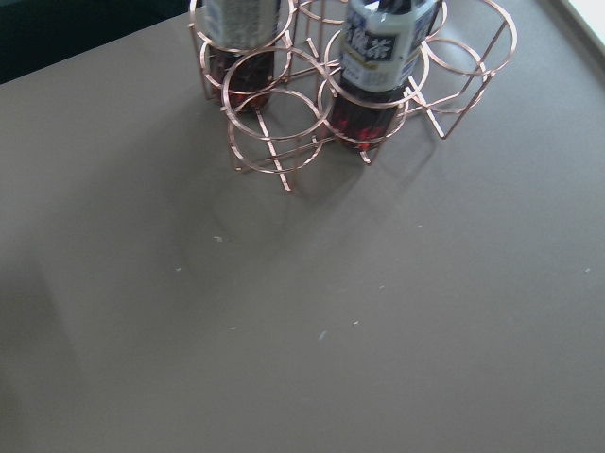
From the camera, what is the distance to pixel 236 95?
1.436ft

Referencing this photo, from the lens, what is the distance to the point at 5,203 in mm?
419

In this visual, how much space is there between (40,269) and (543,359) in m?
0.476

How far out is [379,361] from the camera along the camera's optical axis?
402 mm

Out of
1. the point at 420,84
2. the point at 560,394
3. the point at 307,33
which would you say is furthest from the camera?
the point at 307,33

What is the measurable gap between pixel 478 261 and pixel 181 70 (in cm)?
37.2

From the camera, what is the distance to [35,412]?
0.368 meters

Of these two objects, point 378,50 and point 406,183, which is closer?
point 378,50

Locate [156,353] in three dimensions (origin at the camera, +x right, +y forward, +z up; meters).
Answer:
(-0.130, 0.390, -0.110)

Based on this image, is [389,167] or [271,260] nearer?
[271,260]

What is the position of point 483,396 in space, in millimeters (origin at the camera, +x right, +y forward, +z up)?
(164, 400, -153)

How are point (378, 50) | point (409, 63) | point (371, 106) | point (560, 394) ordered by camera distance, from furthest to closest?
point (560, 394), point (371, 106), point (409, 63), point (378, 50)

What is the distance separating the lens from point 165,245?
0.419 metres

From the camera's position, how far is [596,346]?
0.421 metres

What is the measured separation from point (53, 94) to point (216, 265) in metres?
0.253

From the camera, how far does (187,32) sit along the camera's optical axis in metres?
0.493

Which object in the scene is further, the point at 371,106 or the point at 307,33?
the point at 307,33

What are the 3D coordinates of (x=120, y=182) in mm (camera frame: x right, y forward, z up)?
(-180, 434, 46)

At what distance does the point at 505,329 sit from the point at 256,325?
23.6cm

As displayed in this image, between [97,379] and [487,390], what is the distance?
1.139 ft

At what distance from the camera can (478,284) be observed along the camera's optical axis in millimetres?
431

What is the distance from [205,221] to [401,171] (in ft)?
0.681

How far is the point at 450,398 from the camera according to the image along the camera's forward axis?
1.304ft
